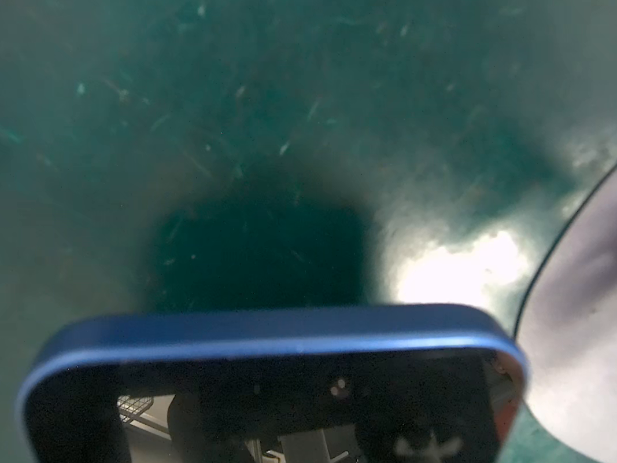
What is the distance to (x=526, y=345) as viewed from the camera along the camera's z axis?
9.9cm

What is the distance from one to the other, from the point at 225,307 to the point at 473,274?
5.7 centimetres

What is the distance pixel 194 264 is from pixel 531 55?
0.263 feet

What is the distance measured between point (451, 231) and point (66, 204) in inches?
3.32

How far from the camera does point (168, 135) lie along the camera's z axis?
0.078 meters

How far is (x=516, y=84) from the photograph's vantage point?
0.274 ft

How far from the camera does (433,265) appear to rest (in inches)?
3.60

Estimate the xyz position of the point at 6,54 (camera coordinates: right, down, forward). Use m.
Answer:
(-0.059, -0.032, 0.070)

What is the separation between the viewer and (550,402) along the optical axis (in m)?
0.105

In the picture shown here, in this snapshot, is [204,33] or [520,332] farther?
[520,332]

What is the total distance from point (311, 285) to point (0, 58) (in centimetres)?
7.7

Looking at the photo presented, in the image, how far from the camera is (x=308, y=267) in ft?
0.289

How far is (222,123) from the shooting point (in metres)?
0.079

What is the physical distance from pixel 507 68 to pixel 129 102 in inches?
3.00

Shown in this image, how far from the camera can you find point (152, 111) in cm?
7.6

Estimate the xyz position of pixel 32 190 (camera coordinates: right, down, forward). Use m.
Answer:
(-0.059, -0.008, 0.078)

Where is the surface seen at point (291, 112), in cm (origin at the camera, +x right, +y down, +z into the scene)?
(-0.4, -2.3, 8.0)

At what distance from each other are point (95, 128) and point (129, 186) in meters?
0.013

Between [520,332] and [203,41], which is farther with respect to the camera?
[520,332]

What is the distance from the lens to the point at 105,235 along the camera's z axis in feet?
0.267
